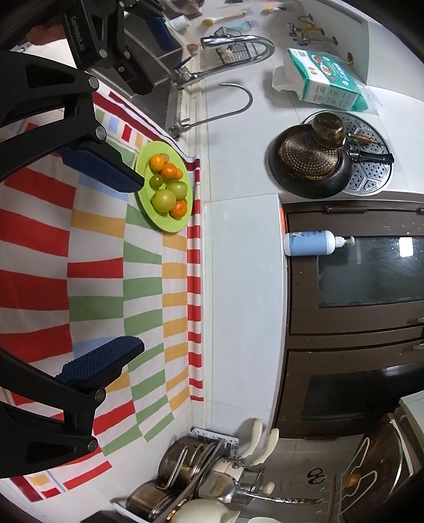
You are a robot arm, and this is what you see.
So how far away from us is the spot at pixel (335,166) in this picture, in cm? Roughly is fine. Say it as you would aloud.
thirty-five centimetres

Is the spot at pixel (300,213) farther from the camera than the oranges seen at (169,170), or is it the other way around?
the spot at pixel (300,213)

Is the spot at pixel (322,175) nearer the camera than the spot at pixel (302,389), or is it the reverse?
the spot at pixel (322,175)

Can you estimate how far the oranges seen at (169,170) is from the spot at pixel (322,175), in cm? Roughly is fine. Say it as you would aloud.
thirty-five centimetres

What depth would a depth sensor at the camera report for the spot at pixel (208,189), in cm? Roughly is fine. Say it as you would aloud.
fifty-five centimetres

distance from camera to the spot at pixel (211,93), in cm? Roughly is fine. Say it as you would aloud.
fifty-six centimetres

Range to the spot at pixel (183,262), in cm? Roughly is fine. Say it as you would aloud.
fifty-two centimetres

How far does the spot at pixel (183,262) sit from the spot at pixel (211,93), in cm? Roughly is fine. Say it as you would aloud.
sixty-six centimetres

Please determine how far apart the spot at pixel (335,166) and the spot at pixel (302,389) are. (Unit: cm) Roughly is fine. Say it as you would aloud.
sixty-one centimetres

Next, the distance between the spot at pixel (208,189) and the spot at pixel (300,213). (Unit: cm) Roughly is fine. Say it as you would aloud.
twenty-seven centimetres

